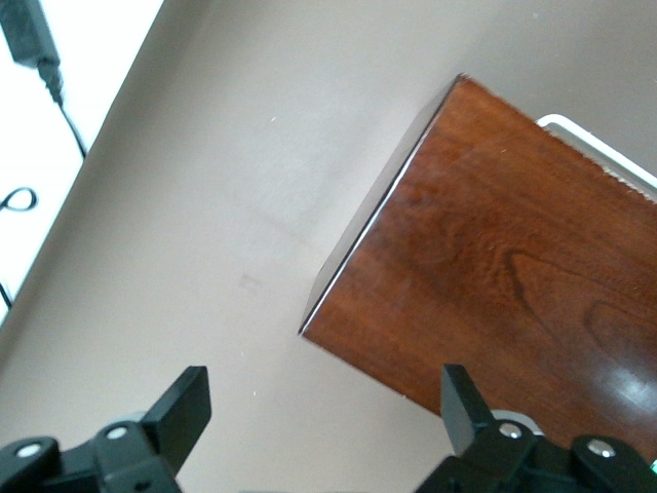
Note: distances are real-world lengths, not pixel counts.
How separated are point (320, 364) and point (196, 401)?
17.94 inches

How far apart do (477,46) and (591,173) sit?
265mm

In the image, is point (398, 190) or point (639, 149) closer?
point (398, 190)

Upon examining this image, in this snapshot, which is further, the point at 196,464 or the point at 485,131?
the point at 196,464

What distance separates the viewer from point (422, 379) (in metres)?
0.354

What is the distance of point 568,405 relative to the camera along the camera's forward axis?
1.159 feet

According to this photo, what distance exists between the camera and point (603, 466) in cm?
9.0

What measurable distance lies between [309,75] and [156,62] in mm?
202

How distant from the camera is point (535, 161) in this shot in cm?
31.9

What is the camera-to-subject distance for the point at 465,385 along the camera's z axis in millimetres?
133

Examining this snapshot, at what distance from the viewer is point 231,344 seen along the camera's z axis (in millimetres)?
580

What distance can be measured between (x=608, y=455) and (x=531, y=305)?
0.267 m

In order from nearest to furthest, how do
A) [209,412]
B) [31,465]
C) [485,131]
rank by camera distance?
1. [31,465]
2. [209,412]
3. [485,131]

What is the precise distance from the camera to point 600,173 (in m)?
0.318

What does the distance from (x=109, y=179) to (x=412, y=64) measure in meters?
0.434

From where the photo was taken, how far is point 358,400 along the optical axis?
1.926 ft

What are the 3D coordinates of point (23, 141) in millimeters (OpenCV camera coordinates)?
(-413, -147, 528)

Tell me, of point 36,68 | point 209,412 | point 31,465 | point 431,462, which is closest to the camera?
point 31,465

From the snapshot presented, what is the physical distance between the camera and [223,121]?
526 millimetres

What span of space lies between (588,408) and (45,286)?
2.268 ft

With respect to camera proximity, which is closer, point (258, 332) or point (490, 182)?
point (490, 182)

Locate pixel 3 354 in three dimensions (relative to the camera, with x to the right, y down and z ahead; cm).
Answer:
(-49.7, 15.7, 59.8)

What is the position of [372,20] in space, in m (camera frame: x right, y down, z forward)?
(0.051, -0.290, 0.497)
